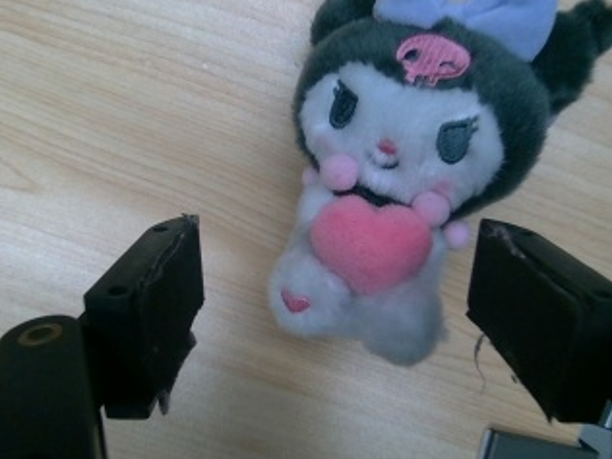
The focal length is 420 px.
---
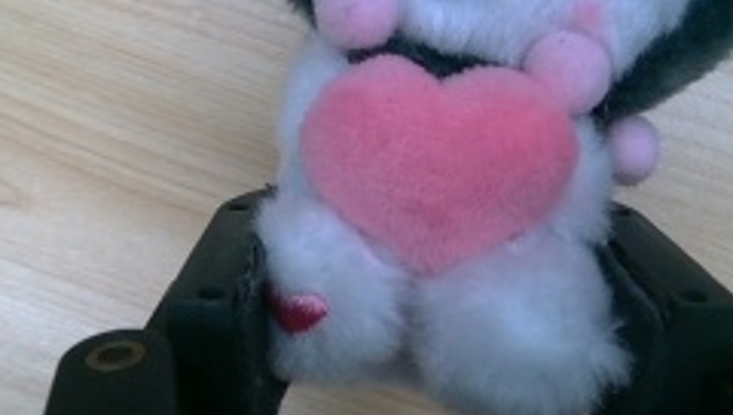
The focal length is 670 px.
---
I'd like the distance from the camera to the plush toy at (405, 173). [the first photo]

Estimated at 11.6 centimeters.

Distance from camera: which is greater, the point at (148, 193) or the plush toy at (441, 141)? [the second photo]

Probably the point at (148, 193).

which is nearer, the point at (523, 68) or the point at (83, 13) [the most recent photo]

The point at (523, 68) is closer to the camera.

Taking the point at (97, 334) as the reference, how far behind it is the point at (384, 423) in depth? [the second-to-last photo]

Around 9.6 centimeters deeper.

